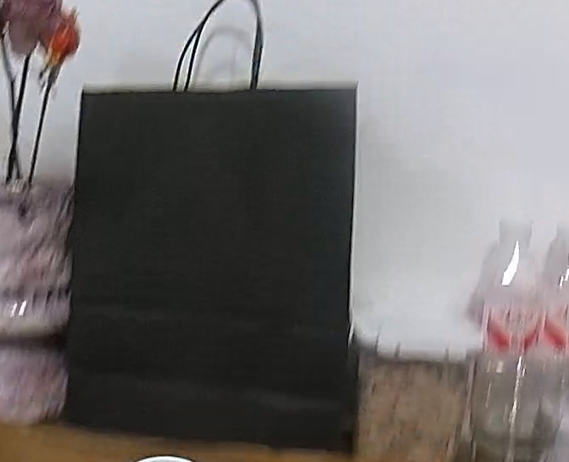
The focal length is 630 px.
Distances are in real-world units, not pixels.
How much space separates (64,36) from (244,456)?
32.9 cm

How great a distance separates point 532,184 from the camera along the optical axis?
0.614 metres

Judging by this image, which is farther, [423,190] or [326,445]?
[423,190]

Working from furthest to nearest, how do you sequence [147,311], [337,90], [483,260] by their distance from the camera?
[483,260], [147,311], [337,90]

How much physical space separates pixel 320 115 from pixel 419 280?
214 mm

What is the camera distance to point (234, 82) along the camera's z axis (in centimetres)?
64.5

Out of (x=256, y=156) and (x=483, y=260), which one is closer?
(x=256, y=156)

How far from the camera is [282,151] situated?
52.7 centimetres

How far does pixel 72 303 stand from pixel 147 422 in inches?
5.18

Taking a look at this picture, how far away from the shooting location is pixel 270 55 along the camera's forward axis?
0.637 m

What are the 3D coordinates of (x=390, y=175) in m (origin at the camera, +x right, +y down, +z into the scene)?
(0.108, -0.057, 0.632)

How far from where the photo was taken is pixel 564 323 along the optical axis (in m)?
0.570

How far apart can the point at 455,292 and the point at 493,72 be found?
0.229 m

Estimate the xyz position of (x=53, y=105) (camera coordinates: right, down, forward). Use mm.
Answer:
(-251, -147, 664)

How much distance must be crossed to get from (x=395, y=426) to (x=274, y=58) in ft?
1.241

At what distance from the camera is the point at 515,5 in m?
0.603

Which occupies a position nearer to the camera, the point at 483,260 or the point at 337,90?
the point at 337,90

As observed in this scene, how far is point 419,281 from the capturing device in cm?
63.5

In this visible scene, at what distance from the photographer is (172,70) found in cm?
64.8

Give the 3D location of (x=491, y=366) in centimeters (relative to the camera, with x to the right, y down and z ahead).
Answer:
(18.6, 11.2, 52.9)

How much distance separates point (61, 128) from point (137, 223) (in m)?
0.196

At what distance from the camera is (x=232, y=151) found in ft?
1.762

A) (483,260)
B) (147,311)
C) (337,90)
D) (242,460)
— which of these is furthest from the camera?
(483,260)
